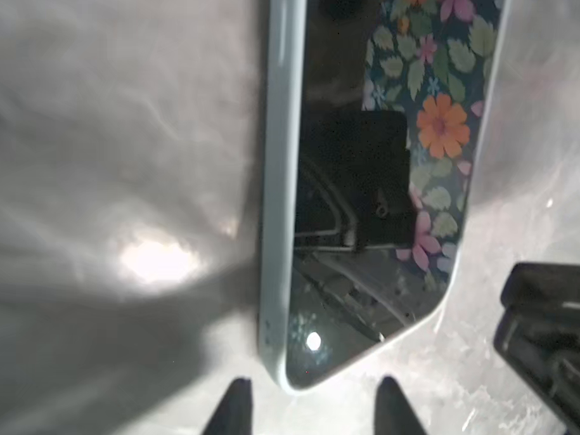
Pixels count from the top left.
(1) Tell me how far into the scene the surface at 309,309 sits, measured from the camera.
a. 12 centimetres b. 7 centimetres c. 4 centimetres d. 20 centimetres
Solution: a
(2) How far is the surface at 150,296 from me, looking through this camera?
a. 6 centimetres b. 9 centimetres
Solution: b
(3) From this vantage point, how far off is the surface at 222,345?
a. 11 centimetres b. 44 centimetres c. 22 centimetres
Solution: a
